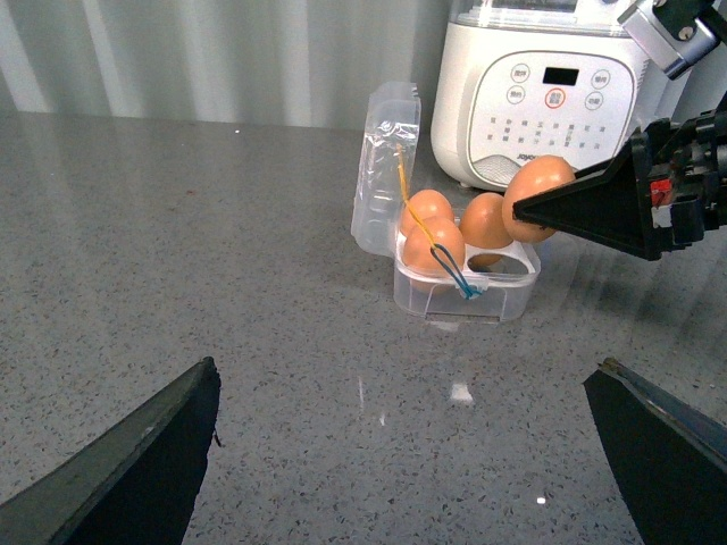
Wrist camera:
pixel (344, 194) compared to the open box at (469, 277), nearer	open box at (469, 277)
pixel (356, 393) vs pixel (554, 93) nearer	pixel (356, 393)
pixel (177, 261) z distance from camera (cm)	36
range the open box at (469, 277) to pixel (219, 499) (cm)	19
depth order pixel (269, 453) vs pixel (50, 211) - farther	pixel (50, 211)
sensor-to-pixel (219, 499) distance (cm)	20
